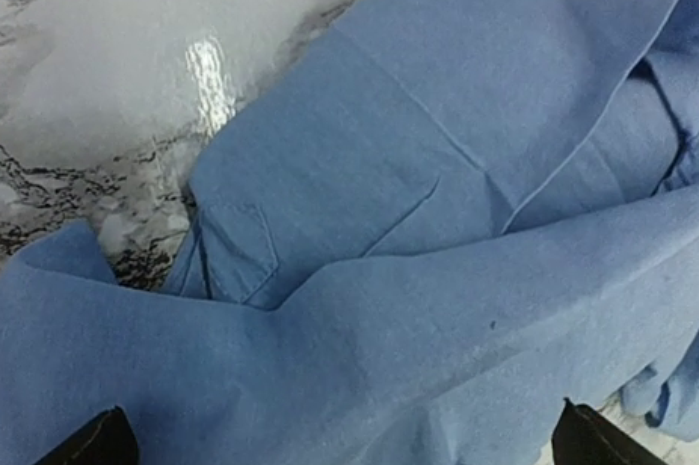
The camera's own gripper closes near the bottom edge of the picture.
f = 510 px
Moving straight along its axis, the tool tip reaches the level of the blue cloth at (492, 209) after 7 cm.
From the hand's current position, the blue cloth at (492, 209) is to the right.
